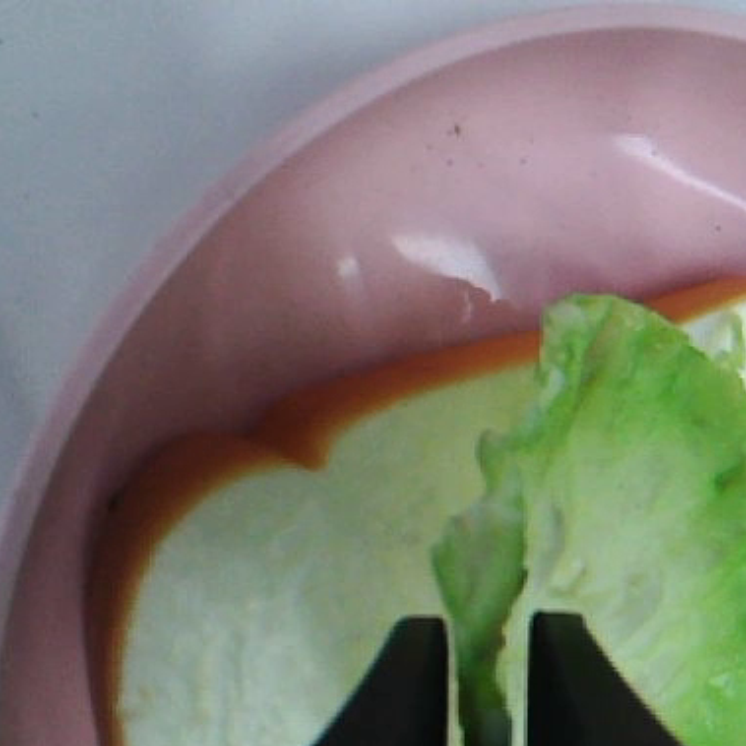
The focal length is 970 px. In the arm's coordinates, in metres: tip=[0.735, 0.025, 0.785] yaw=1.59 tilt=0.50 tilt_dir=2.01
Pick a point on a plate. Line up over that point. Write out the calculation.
Plate: pixel (589, 148)
Going straight down, the gripper lands at: (411, 624)
Offset right in the picture ≈ 0.042 m
Offset up in the picture ≈ 0.071 m
Picture right, in the arm's axes = (cos(yaw), sin(yaw)) = (cos(1.59), sin(1.59)) = (-0.019, 1.000)
Picture up, in the arm's axes = (-sin(yaw), cos(yaw)) = (-1.000, -0.019)
Move = offset right × picture right + offset up × picture up = 0.042 × (-0.019, 1.000) + 0.071 × (-1.000, -0.019) = (-0.072, 0.041) m
New position = tip + move = (0.735, 0.025) + (-0.072, 0.041) = (0.663, 0.066) m
Length of the move = √((-0.072)² + 0.041²) = 0.083 m
Lined up before the move (within 0.02 m)? 0.083 ≥ 0.02, so no
